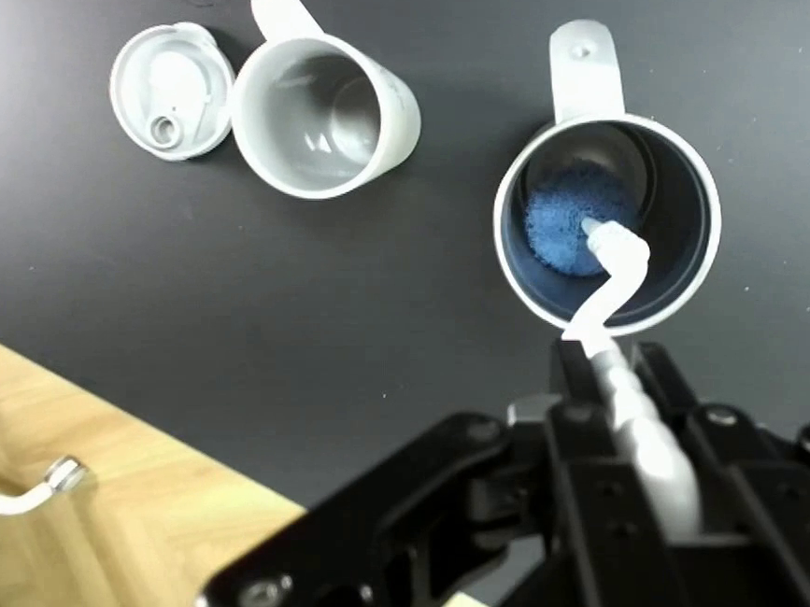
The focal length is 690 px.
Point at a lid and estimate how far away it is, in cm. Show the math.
Location: (171, 71)
Endpoints: (171, 25), (171, 160)
Apparent size = 160 − 25 = 135 px
True size ≈ 9.1 cm
Depth = focal length × true size ÷ apparent size = 690 × 9.1 ÷ 135 = 46.5 cm
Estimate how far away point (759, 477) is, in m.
0.102
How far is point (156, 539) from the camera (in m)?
1.507
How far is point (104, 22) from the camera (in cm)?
48.5
